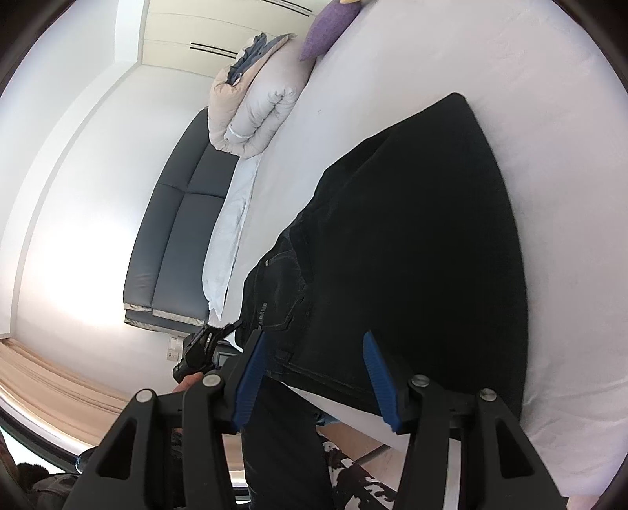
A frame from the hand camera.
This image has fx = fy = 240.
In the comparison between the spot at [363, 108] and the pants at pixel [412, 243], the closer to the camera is the pants at pixel [412, 243].
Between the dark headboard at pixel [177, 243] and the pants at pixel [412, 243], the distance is 1695 millimetres.
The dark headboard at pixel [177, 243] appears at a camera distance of 1486 millimetres.
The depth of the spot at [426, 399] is 65 millimetres.
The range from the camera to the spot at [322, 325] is 245 millimetres.
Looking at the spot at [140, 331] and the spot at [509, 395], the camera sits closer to the spot at [509, 395].
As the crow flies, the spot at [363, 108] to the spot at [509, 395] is 402 millimetres.
